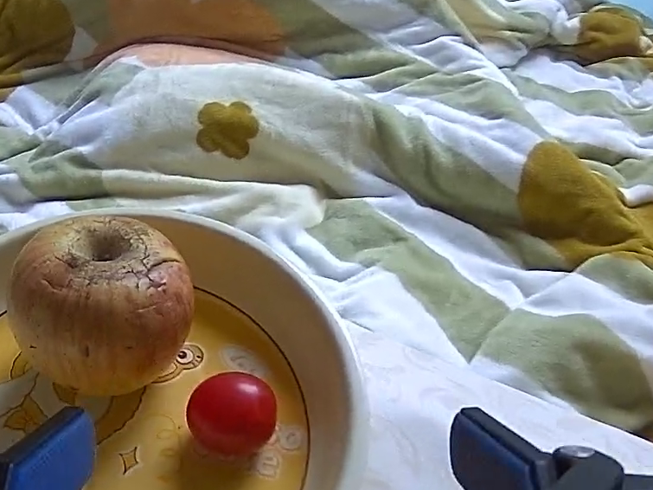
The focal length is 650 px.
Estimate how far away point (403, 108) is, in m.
0.649
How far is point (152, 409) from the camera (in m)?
0.246
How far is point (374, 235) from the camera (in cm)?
57.5
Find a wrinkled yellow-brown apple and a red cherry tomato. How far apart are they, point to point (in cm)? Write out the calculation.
Wrinkled yellow-brown apple: pixel (100, 304), depth ≈ 20.8 cm
Red cherry tomato: pixel (232, 412), depth ≈ 22.1 cm
Gap across the image ≈ 5.7 cm
Depth gap = 22.1 − 20.8 = 1.3 cm
Straight-line distance = √(gap across the image² + depth gap²) = √(5.7² + 1.3²) = 5.8 cm
